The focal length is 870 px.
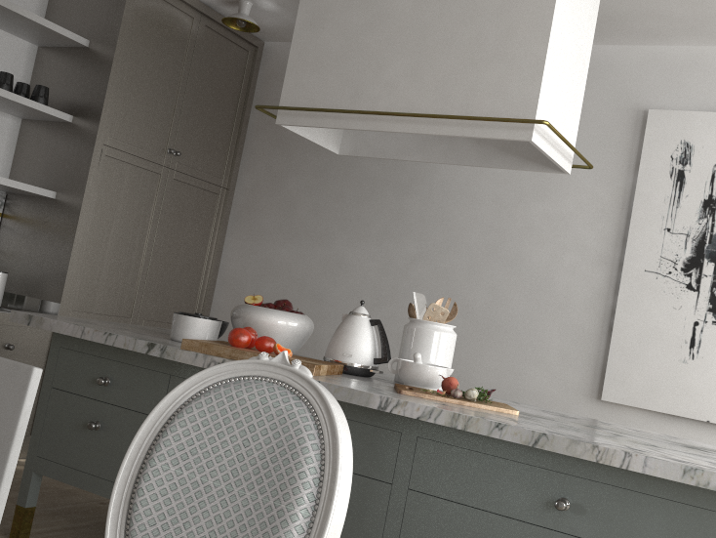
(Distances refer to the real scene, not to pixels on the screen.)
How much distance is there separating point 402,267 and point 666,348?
1.36m

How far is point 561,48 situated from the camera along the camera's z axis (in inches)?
100

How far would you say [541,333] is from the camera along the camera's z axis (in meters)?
3.97

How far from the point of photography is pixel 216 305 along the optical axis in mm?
4916

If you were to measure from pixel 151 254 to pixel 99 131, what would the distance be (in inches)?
28.4

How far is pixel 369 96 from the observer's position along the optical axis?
272cm

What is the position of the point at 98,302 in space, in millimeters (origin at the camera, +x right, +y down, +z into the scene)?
(-1256, 160, 4249)

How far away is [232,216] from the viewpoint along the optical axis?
16.2 ft

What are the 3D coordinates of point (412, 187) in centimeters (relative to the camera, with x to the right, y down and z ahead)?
(28, -41, 441)

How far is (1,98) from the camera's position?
3869mm

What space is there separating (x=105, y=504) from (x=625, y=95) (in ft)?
9.37

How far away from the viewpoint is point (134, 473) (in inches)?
48.5

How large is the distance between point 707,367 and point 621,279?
517 mm

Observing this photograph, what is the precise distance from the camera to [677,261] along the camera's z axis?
3.67 m

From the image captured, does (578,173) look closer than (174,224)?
Yes

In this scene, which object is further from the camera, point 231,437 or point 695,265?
point 695,265

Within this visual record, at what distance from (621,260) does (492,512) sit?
6.79ft

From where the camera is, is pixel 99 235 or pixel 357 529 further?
pixel 99 235

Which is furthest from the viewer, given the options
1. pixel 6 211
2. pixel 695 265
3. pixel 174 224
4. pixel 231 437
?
pixel 174 224

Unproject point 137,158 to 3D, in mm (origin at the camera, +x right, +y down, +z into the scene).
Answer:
(-1092, -546, 4327)

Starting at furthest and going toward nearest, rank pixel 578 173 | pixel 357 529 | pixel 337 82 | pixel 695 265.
1. pixel 578 173
2. pixel 695 265
3. pixel 337 82
4. pixel 357 529

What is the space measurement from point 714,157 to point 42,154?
3.11 metres

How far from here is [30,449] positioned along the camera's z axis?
111 inches
